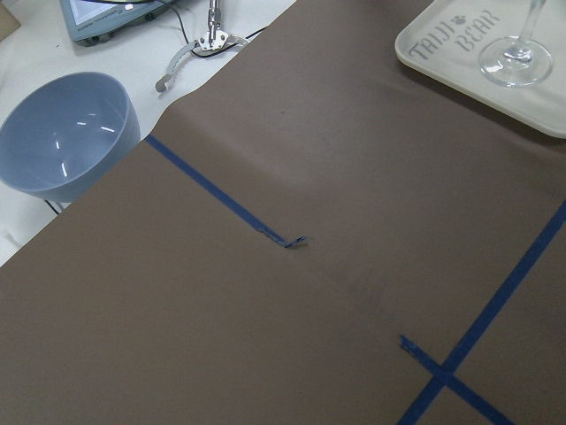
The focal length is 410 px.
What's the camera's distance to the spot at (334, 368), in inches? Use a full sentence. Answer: The range from the camera to the spot at (334, 368) is 13.1 inches.
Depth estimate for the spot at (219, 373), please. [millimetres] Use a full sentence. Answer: The spot at (219, 373) has a depth from the camera of 351 millimetres.
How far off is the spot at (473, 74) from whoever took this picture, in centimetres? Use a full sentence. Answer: The z-distance from the camera to the spot at (473, 74) is 43.4 centimetres.
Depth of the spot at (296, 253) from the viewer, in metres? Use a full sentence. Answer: From the lens, the spot at (296, 253) is about 0.386 metres away.
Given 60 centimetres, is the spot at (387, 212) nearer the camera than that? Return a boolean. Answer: True
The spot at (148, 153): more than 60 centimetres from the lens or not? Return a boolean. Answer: False
